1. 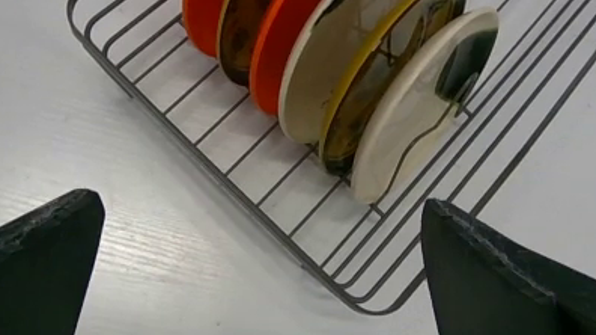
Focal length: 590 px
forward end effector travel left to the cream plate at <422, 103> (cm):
15.8
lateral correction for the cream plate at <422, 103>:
right
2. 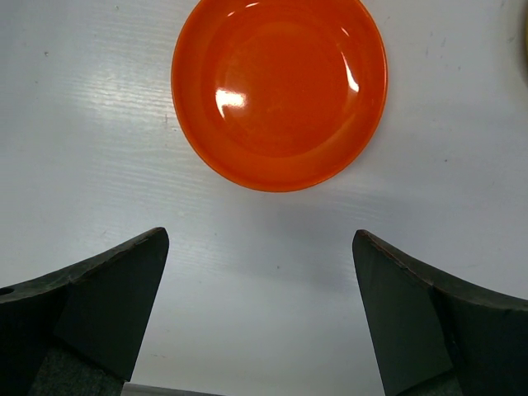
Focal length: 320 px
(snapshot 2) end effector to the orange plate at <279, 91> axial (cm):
13.7
